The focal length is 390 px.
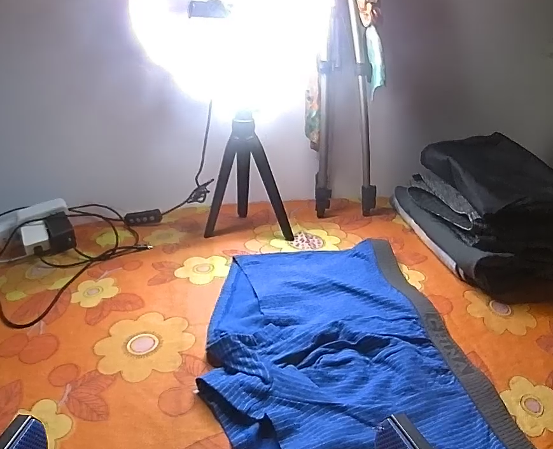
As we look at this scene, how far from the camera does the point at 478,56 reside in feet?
2.21

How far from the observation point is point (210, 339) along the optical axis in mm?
348

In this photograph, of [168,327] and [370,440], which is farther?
[168,327]

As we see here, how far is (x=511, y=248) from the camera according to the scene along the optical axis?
434 mm

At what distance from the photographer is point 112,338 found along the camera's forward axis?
368mm

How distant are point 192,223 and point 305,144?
24.8 centimetres

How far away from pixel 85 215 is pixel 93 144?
0.14 metres

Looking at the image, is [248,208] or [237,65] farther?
[248,208]

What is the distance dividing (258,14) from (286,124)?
204 millimetres

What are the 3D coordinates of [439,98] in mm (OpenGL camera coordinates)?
(324, 259, -701)

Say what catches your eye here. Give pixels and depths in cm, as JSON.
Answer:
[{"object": "orange flowered table cover", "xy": [91, 364], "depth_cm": 32.9}, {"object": "small tripod", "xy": [244, 186], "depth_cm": 62.2}, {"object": "grey waistband", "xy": [464, 369], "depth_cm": 31.7}, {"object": "taller tripod", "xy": [363, 114], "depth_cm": 61.4}]

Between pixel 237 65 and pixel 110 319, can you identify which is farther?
pixel 237 65

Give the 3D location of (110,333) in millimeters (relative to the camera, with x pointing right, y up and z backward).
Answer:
(-175, -112, -375)

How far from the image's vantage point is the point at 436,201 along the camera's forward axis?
0.55 m

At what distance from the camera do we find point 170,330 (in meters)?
0.38

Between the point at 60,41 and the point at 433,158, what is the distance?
25.52 inches

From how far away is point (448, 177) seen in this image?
1.787 ft

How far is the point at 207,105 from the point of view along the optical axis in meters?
0.65
